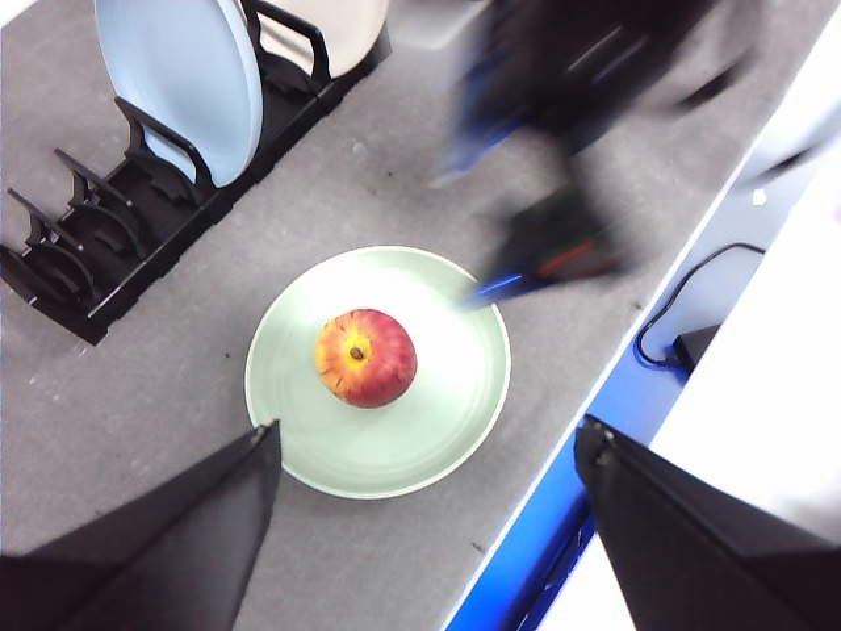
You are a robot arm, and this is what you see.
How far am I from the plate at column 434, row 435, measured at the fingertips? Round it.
31 centimetres
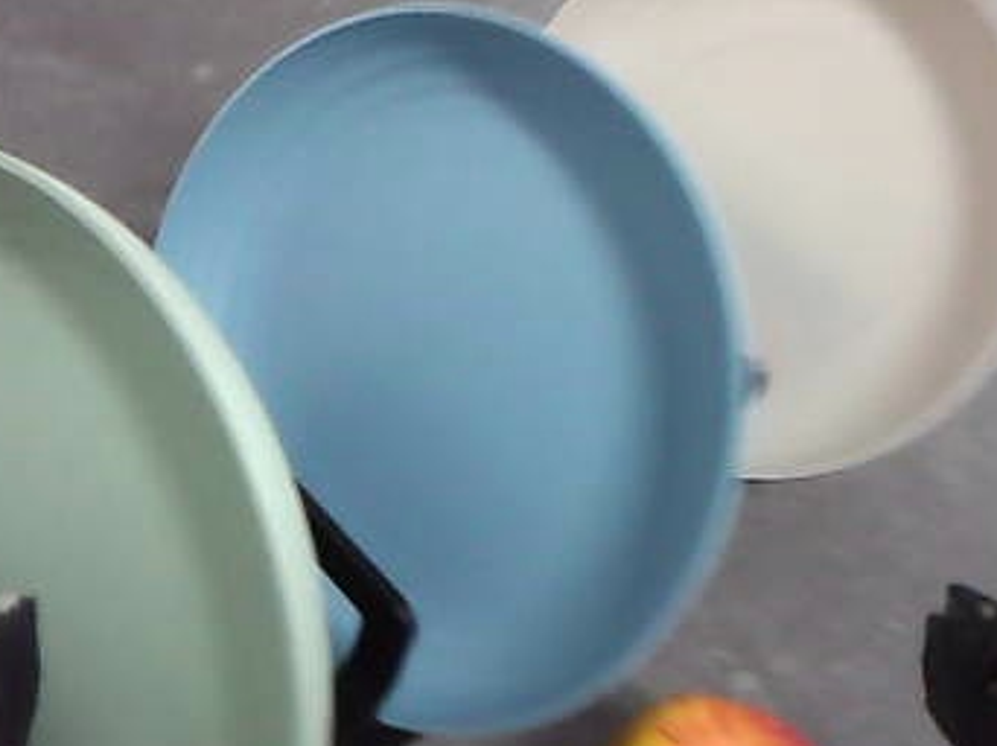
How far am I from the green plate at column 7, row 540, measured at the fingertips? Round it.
22 centimetres
